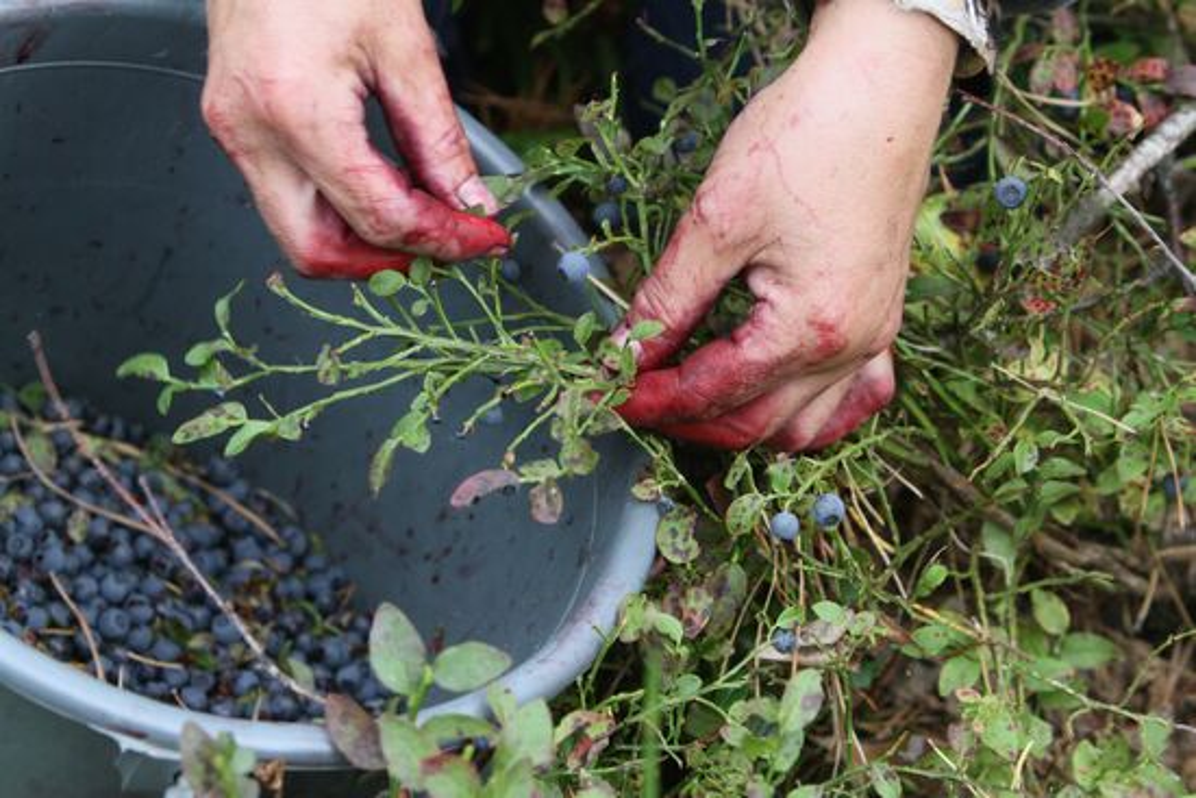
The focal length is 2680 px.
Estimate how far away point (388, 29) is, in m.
0.705
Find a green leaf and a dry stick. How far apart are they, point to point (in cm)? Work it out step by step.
Green leaf: pixel (396, 651), depth ≈ 66.0 cm
Dry stick: pixel (159, 525), depth ≈ 87.4 cm
Offset in the image plane ≈ 9.6 cm
Depth offset = 87.4 − 66.0 = 21.4 cm
Distance = √(offset in the image plane² + depth offset²) = √(9.6² + 21.4²) = 23.5 cm
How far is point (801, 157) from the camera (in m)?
0.700
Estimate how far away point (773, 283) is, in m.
0.709
